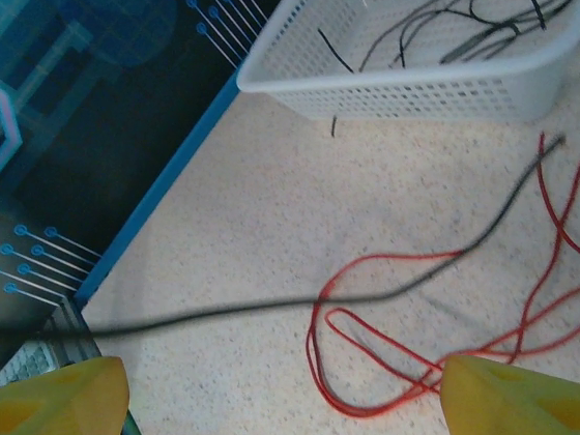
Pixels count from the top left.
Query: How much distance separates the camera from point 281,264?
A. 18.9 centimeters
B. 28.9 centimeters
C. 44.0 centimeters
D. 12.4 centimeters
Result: C
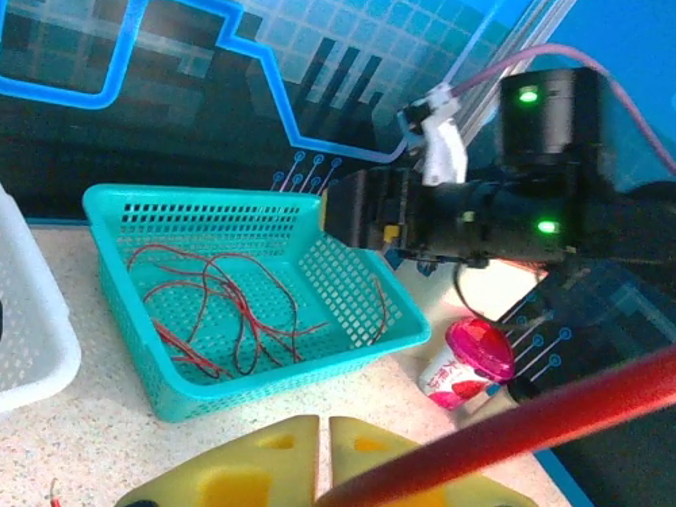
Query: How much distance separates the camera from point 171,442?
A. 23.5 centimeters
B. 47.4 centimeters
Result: B
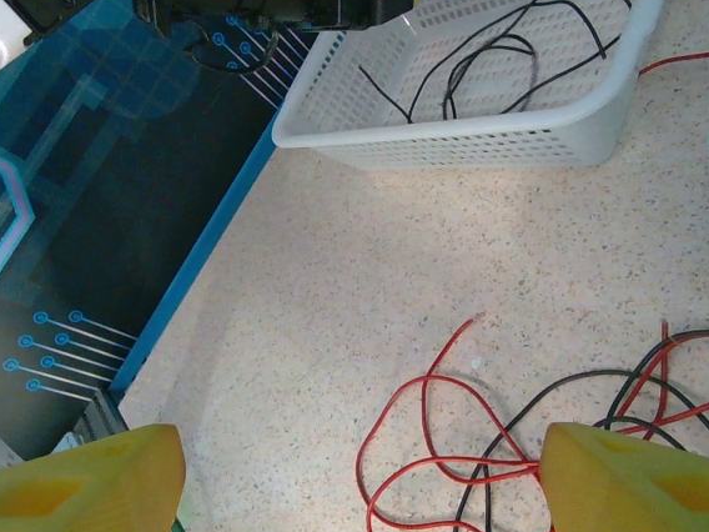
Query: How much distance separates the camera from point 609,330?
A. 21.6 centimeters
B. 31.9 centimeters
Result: B
